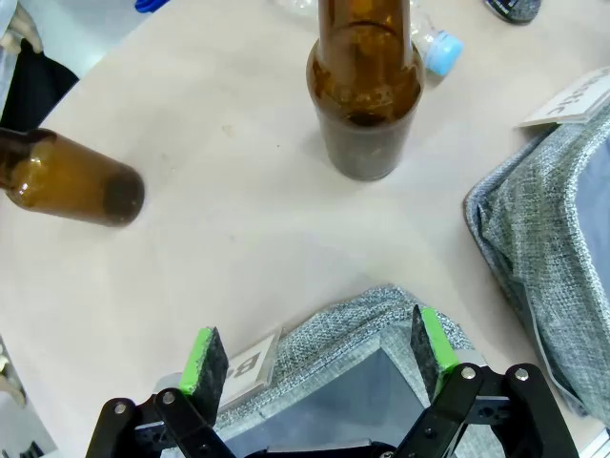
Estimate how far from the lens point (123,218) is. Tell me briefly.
The camera is 256 mm from point (123,218).
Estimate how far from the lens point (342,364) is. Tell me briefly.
The camera is 226 mm from point (342,364).
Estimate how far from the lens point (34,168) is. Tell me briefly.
The camera is 154 mm from point (34,168).
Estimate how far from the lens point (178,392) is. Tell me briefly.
The camera is 91 mm from point (178,392).
